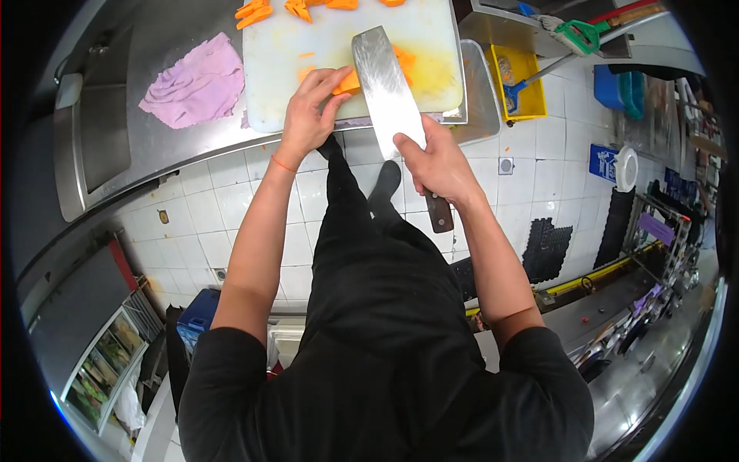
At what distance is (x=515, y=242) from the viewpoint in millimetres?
1467

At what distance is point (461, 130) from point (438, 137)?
2.755 ft

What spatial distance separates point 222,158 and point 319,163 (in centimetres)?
61.7

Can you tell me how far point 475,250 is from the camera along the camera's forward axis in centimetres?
32.9

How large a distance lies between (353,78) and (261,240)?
275 millimetres

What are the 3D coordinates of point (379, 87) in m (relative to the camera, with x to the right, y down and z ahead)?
(0.008, -0.193, 0.299)

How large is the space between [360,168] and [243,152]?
0.684 meters

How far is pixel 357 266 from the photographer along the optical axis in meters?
0.440

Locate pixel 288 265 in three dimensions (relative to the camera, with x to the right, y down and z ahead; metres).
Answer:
(-0.580, 0.291, 1.540)

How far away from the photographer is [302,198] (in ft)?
4.375

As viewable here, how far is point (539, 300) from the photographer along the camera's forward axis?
4.684 feet

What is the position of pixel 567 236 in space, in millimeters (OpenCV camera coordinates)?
(1646, 111, 1504)

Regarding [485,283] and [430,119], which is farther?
[485,283]

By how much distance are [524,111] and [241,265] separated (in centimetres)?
133.1

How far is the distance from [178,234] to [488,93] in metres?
2.171

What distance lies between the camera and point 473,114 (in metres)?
0.881

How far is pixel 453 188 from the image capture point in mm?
283

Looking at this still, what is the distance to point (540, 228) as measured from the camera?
1432 mm

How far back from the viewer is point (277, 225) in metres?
0.345
